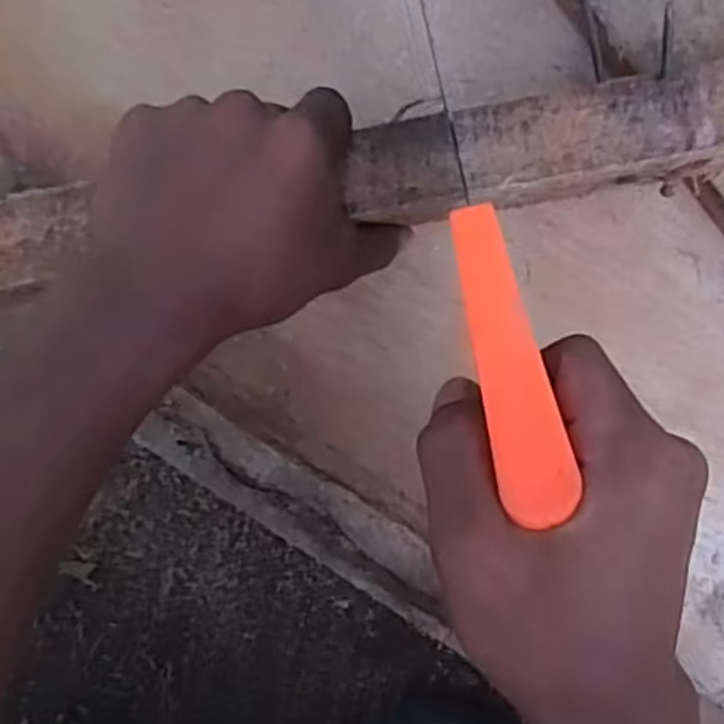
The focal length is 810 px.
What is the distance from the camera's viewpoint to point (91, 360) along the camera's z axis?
29.6cm

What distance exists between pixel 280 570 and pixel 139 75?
290mm

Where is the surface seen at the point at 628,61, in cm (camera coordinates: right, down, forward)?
(13.1, -14.5, 37.6)

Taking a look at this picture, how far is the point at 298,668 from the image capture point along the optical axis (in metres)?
0.494

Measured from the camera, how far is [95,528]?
511 mm

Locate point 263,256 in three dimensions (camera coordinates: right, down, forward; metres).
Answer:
(-0.035, -0.041, 0.324)

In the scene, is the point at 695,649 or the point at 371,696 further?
the point at 371,696

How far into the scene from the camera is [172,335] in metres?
0.312

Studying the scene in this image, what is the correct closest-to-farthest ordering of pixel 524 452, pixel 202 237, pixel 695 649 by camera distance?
pixel 524 452
pixel 202 237
pixel 695 649

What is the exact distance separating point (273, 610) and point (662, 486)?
0.330 meters

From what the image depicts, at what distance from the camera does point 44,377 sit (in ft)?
0.953

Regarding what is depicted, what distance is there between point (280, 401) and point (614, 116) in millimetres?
240

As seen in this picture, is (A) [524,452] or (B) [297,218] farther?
(B) [297,218]

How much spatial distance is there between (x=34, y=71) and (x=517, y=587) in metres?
0.406

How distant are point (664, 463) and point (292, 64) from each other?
1.085 feet

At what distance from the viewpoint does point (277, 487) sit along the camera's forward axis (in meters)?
0.416

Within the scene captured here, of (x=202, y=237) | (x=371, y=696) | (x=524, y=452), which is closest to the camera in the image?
(x=524, y=452)

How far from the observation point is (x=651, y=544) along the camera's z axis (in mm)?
216

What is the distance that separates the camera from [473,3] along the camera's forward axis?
431 millimetres

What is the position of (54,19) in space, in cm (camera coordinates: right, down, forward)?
(-16.1, -18.6, 47.7)

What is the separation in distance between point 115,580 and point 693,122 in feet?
1.344

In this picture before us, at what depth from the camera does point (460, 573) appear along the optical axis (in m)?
0.219
